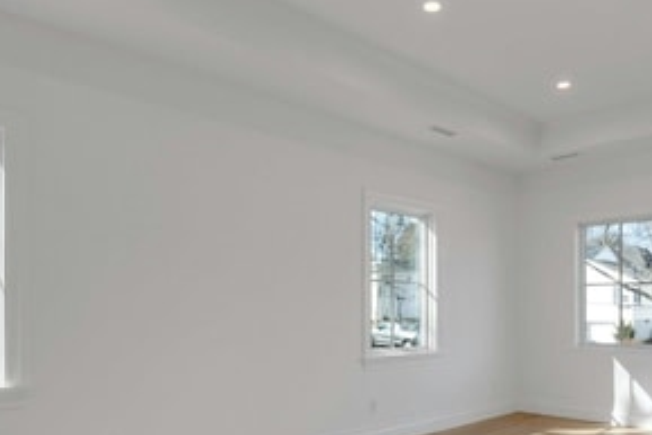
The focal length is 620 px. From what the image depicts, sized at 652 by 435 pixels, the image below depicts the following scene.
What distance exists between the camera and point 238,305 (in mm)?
4451

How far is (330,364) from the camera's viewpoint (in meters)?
4.95

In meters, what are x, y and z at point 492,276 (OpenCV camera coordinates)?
(1.83, 0.65, 6.60)

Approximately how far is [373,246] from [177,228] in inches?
75.3

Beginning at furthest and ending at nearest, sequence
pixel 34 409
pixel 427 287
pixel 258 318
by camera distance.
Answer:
pixel 427 287
pixel 258 318
pixel 34 409

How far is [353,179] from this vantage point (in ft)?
17.5

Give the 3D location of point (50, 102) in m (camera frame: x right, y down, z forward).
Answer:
(-1.48, -0.59, 3.85)

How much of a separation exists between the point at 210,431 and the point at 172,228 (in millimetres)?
1365

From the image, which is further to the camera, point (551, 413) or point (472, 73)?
point (551, 413)

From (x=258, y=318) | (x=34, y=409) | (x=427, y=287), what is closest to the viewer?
(x=34, y=409)

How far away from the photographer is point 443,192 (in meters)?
6.14

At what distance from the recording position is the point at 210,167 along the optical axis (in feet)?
14.6

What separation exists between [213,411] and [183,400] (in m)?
0.23

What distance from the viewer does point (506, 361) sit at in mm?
6612

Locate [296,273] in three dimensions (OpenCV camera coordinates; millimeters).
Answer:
(-201, 457, 4831)

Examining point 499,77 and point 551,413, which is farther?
point 551,413

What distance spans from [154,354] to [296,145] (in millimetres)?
1896

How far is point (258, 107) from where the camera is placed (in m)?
4.75

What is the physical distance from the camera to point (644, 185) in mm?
5886

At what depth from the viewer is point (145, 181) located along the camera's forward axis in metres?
4.13

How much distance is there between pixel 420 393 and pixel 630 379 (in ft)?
7.01

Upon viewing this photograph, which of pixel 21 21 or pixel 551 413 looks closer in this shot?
pixel 21 21

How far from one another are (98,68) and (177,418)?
2.16m
